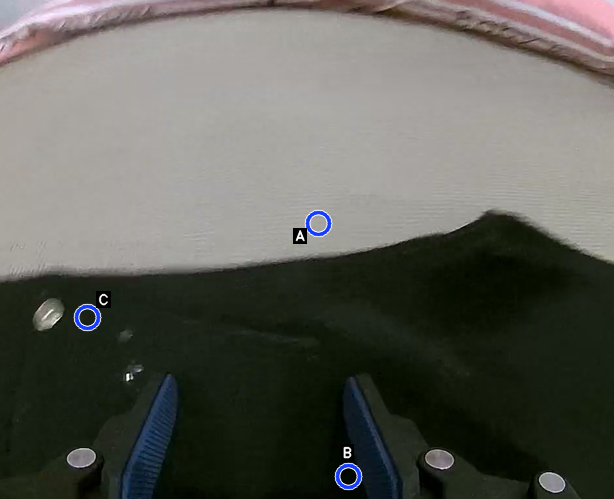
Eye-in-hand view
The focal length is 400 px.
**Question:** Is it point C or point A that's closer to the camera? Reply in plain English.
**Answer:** In this photo, of point C and point A, the one closer to the camera is point C.

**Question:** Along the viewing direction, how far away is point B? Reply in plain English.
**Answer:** Point B lies at roughly 10.5 cm from the camera.

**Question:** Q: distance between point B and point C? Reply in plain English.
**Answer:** The segment joining point B and point C has a length of 10.4 cm.

